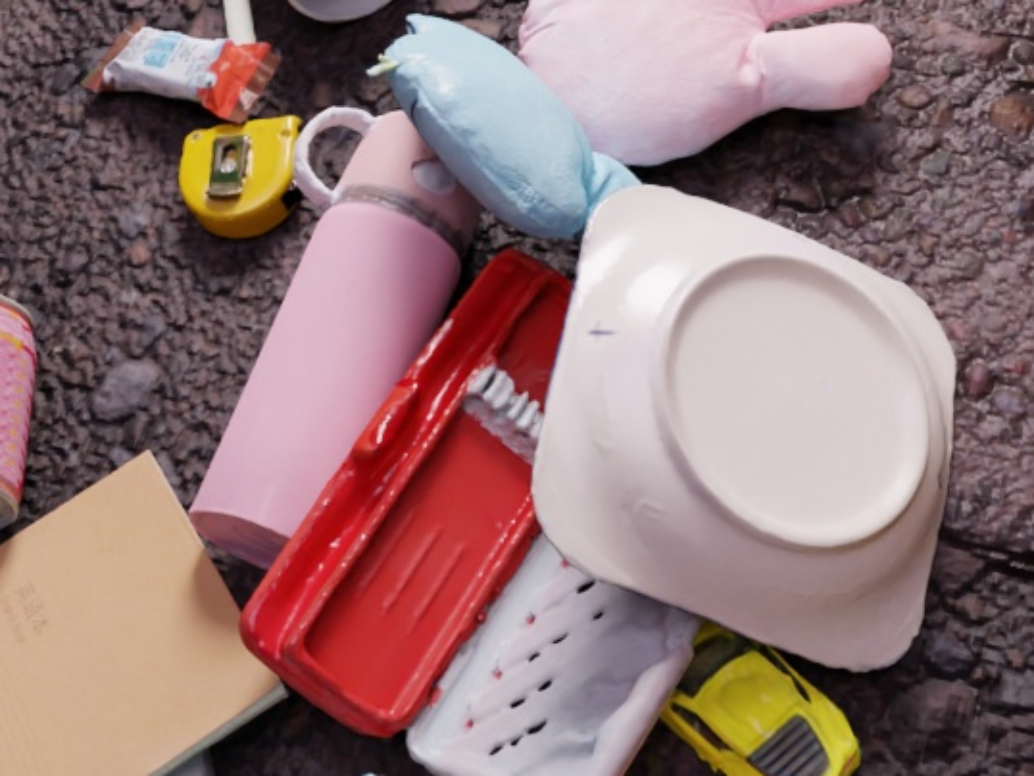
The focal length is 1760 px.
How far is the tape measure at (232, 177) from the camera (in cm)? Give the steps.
Edges: (177, 177), (293, 177)
Real size parallel to the image plane ≈ 5.4 cm
Apparent size = 293 − 177 = 116 px
Distance = focal length × real size ÷ apparent size = 1760 × 5.4 ÷ 116 = 81.9 cm
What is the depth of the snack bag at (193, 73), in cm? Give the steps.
Edges: (96, 62), (267, 85)
Real size parallel to the image plane ≈ 8.3 cm
Apparent size = √((267 − 96)² + (85 − 62)²) = 173 px
Distance = focal length × real size ÷ apparent size = 1760 × 8.3 ÷ 173 = 84.4 cm
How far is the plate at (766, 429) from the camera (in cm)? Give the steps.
Edges: (554, 361), (947, 493)
Real size parallel to the image plane ≈ 15.1 cm
Apparent size = √((947 − 554)² + (493 − 361)²) = 415 px
Distance = focal length × real size ÷ apparent size = 1760 × 15.1 ÷ 415 = 64.0 cm
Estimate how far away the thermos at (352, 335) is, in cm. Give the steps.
Edges: (398, 111), (267, 567)
Real size parallel to the image plane ≈ 19.7 cm
Apparent size = √((398 − 267)² + (567 − 111)²) = 474 px
Distance = focal length × real size ÷ apparent size = 1760 × 19.7 ÷ 474 = 73.1 cm
